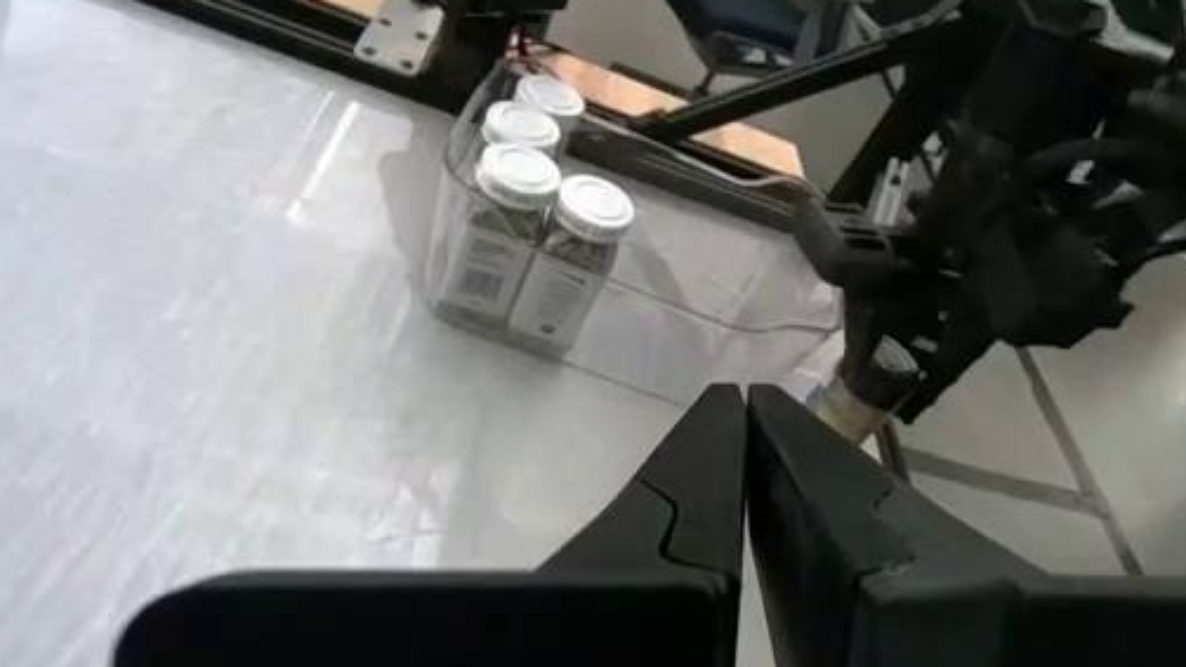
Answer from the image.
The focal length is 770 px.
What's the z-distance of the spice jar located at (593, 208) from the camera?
43.0 cm
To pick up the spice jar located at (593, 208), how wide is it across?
3.9 cm
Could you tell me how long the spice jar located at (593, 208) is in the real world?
11.1 cm
